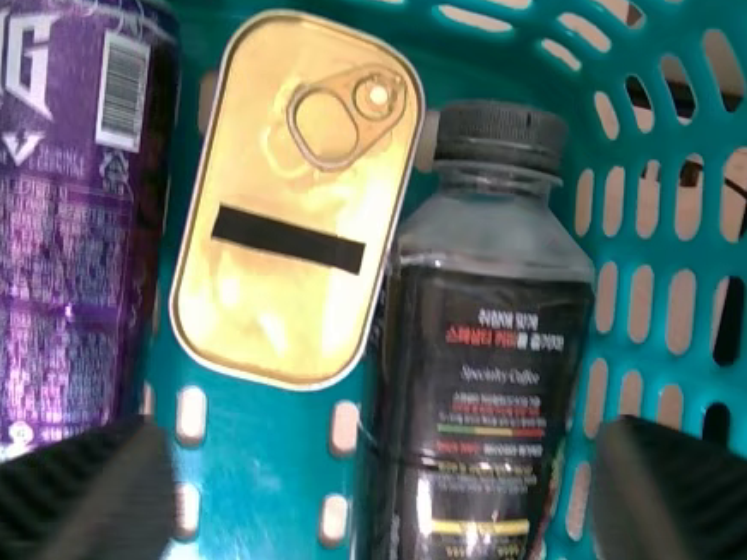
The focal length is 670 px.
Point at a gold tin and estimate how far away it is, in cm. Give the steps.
Pixel: (295, 197)
Endpoints: (255, 378), (337, 24)
Apparent size = sqrt((337 - 255)^2 + (378 - 24)^2) = 363 px
Physical size ≈ 9.6 cm
Depth = focal length * physical size / apparent size = 670 * 9.6 / 363 = 17.7 cm
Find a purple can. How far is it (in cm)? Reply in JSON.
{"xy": [47, 232], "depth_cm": 16.3}
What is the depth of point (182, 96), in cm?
19.6
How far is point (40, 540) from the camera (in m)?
0.084
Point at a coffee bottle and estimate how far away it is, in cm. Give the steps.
Pixel: (475, 394)
Endpoints: (366, 352), (573, 392)
Apparent size = sqrt((573 - 366)^2 + (392 - 352)^2) = 211 px
Physical size ≈ 6.1 cm
Depth = focal length * physical size / apparent size = 670 * 6.1 / 211 = 19.4 cm
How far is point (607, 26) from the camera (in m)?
0.179
